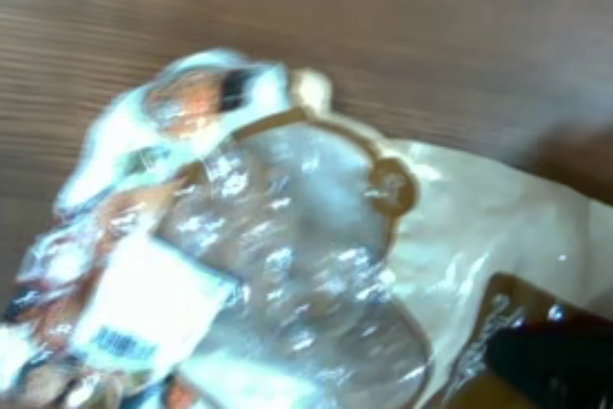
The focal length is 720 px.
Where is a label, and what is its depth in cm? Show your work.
Location: (161, 294)
Edge pixels: (120, 369), (182, 254)
Apparent span = √((182 − 120)² + (369 − 254)²) = 131 px
Physical span ≈ 4.9 cm
Depth = focal length × physical span / apparent span = 720 × 4.9 / 131 = 26.9 cm
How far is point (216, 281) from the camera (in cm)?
27.0
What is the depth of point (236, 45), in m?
0.273
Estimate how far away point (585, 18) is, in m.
0.299
